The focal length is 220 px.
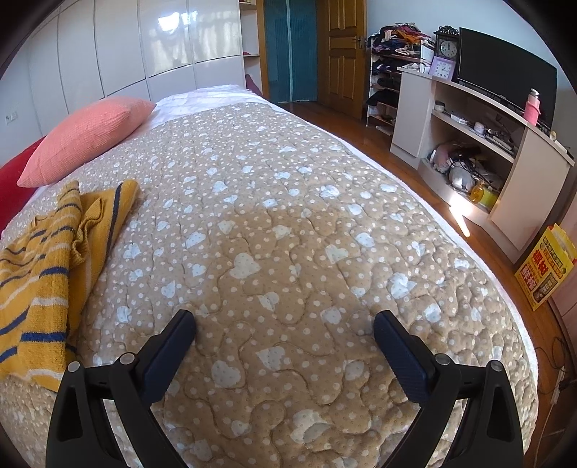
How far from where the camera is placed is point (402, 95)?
3.456 ft

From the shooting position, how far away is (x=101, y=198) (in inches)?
5.83

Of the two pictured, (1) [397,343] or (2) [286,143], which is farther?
(2) [286,143]

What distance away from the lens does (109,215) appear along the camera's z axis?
0.480 ft

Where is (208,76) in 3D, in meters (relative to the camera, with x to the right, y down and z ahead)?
(-0.663, -1.478, 1.410)

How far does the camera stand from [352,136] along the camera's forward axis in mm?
1699

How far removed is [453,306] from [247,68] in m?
2.778

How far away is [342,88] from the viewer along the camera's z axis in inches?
82.19

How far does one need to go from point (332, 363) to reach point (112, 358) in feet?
0.422

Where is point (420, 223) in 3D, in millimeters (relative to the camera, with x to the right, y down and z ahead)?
(110, -19, 157)

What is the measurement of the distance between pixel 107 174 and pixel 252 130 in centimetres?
25.2

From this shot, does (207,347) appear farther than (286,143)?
No

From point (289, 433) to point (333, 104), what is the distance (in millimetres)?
3054

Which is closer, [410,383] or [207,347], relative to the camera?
[410,383]

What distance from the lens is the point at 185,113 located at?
1.600 ft

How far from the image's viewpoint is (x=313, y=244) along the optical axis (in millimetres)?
146

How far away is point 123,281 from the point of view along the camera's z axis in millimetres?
130
